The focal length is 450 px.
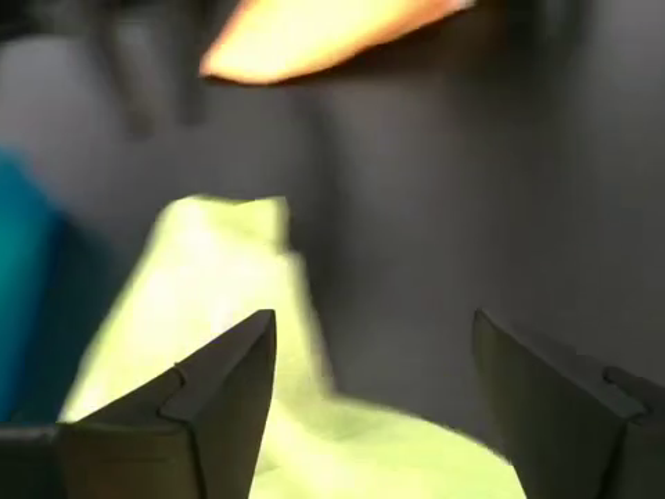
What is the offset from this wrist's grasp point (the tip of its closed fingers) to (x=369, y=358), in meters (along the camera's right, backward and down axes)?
(0.010, -0.148, 0.042)

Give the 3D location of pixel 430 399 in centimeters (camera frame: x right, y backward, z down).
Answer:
(5.2, -23.8, 8.0)

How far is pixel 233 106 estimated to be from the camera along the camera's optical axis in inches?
15.50

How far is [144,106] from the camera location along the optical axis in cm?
41.9

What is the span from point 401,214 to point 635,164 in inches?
5.99

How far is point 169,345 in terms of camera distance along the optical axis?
0.264 m

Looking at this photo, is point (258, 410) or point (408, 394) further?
point (408, 394)

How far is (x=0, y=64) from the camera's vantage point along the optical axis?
20.35 inches

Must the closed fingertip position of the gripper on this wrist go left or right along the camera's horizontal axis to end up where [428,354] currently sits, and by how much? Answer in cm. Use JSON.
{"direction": "right", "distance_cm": 4.3}

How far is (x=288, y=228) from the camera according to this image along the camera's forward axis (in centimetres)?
31.6

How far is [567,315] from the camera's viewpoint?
9.62 inches

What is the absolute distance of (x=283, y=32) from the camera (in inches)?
16.10

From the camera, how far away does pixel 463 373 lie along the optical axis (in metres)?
0.241

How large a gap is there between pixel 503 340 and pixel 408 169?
0.801ft

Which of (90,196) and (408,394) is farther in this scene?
(90,196)

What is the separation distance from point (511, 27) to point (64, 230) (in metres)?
0.405

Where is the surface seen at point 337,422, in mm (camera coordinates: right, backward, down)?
(3, -237, 92)

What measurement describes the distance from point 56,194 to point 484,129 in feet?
1.166

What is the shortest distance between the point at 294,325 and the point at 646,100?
0.933 feet

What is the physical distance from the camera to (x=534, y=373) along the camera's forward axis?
0.258ft

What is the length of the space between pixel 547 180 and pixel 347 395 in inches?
7.40

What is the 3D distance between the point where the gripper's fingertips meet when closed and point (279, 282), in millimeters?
175

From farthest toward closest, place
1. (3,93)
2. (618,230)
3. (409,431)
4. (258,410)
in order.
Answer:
(3,93), (618,230), (409,431), (258,410)

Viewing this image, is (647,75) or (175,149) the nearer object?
(647,75)

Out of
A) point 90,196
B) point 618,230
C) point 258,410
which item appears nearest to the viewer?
point 258,410

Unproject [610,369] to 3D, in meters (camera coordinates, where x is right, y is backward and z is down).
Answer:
(0.045, -0.072, 0.020)

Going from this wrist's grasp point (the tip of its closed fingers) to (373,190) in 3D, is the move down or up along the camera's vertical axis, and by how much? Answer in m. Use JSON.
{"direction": "up", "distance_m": 0.062}
